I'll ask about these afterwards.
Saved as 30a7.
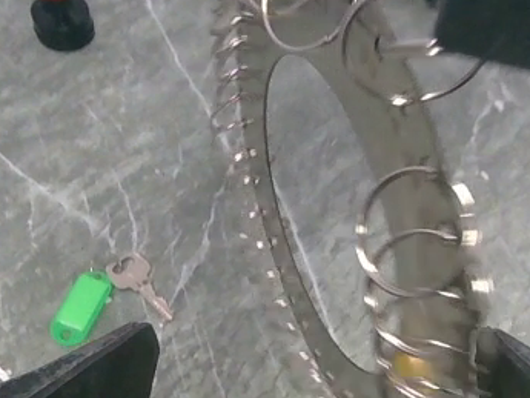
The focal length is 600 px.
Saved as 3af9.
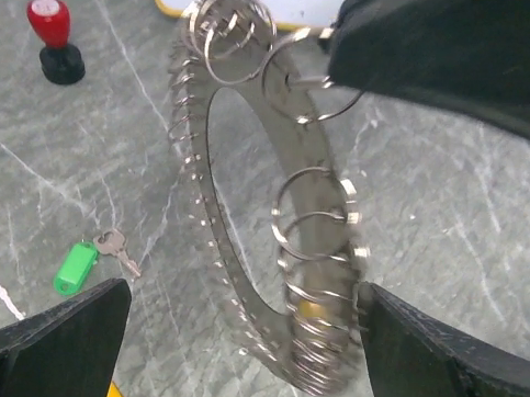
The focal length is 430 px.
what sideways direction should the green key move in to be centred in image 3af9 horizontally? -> Right.
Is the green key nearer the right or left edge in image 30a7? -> Left.
